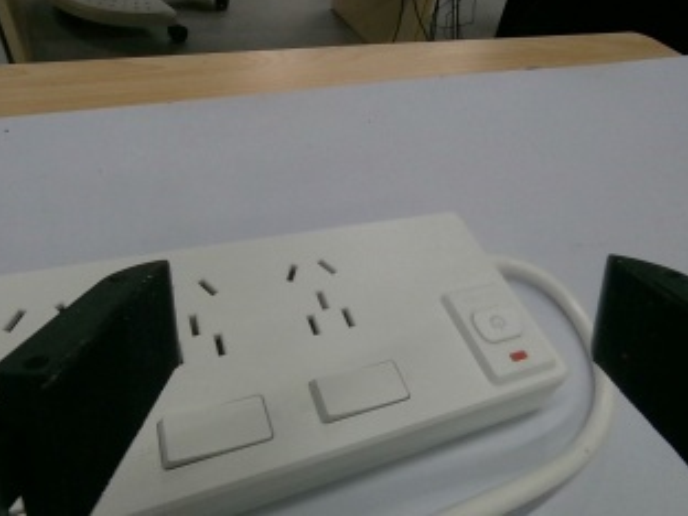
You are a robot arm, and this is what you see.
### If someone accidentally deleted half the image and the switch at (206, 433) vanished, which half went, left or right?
left

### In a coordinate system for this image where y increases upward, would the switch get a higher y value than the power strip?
no

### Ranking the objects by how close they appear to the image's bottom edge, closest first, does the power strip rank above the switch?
no

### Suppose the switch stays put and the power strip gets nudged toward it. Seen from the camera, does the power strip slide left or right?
left

